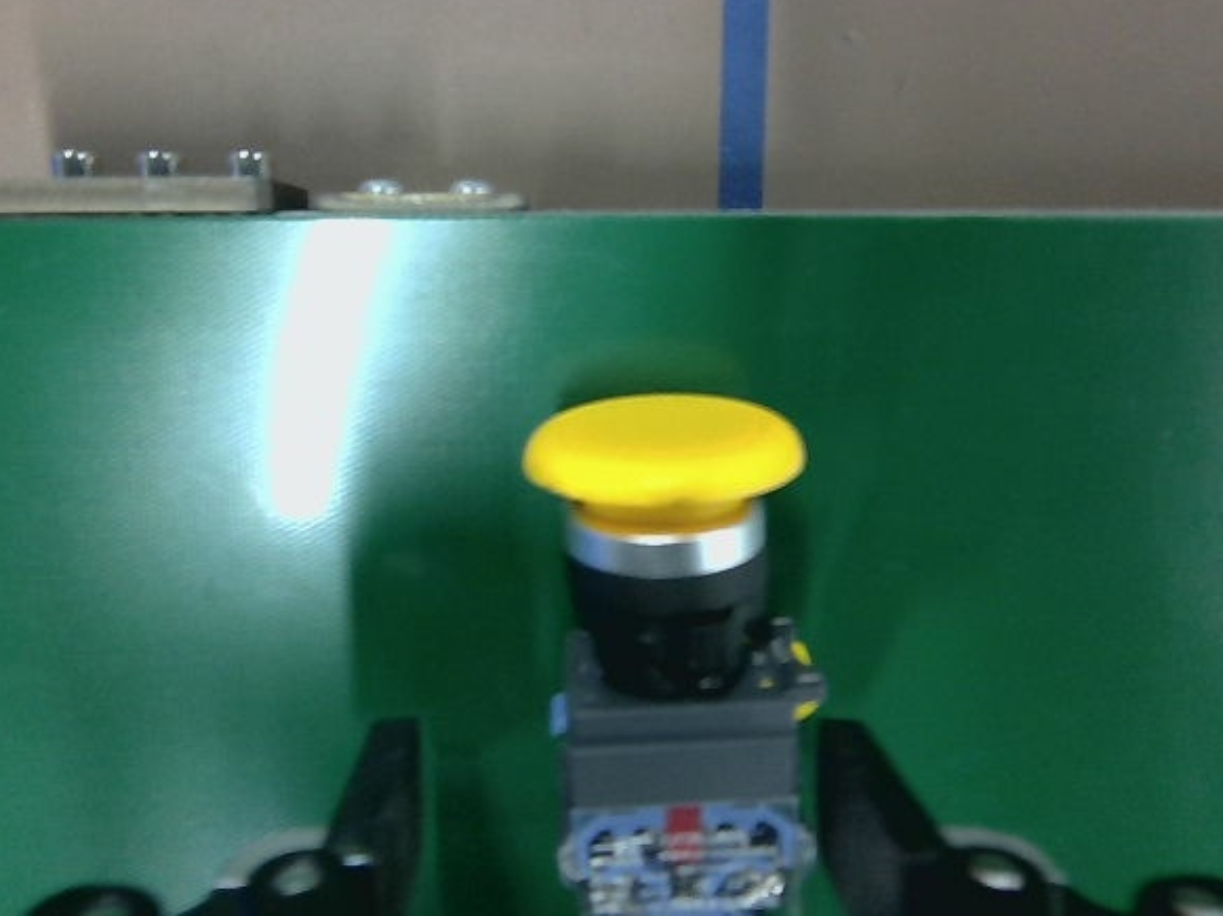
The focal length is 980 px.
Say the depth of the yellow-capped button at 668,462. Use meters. 0.142 meters from the camera.
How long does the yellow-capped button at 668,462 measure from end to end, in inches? 1.7 inches.
